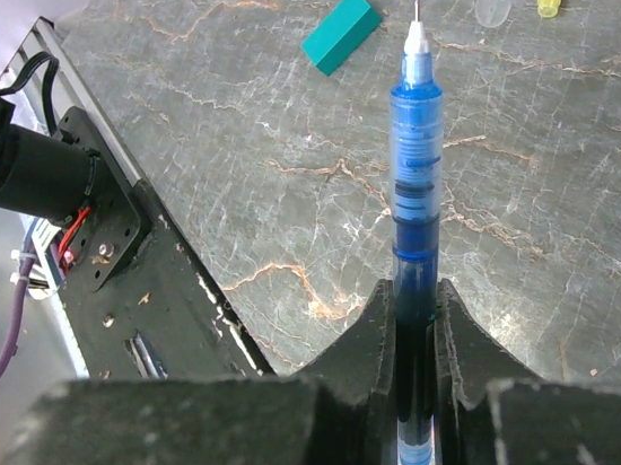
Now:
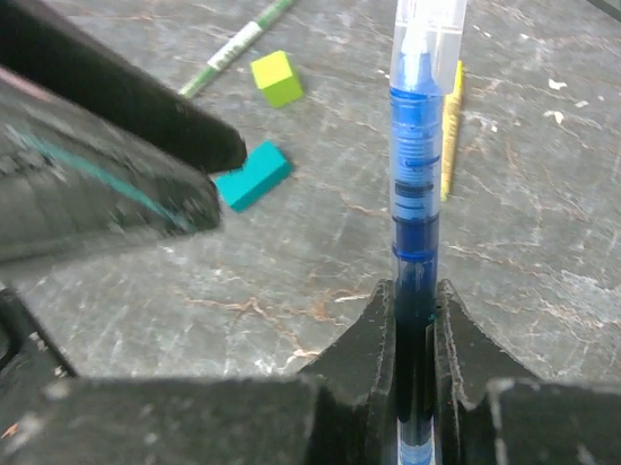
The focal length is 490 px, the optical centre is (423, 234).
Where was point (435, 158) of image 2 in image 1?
moved
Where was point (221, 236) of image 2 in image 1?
[312, 102]
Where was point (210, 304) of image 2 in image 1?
[301, 171]
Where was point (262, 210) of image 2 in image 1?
[350, 68]
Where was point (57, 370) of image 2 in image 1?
[177, 246]
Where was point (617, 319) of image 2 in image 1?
out of view
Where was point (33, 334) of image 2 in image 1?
[161, 215]
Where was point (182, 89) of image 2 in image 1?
out of view
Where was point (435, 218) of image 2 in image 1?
moved
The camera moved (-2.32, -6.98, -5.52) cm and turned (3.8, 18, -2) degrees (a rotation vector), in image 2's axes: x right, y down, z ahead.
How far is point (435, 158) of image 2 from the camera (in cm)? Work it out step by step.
Same point in image 1: it moved, so can't triangulate
Estimated depth ≈ 8.8 cm
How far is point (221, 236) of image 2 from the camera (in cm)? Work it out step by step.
Same point in image 1: (312, 102)
Lens distortion: small
Corrected for the turn = (312, 102) rotated by (-3.8, -18, 2) degrees = (140, 115)
Parallax in y = 115 - 236 = -121 px
Pixels from centre = 115 - 234 = -119 px
Depth = (focal length × move down - pixels from centre × move ahead) / parallax = (490 × (-6.98) - (-119) × (-5.52)) / (-121) = (-3420.2 - 656.88) / (-121) = -4077.08 / (-121) = 33.7 cm
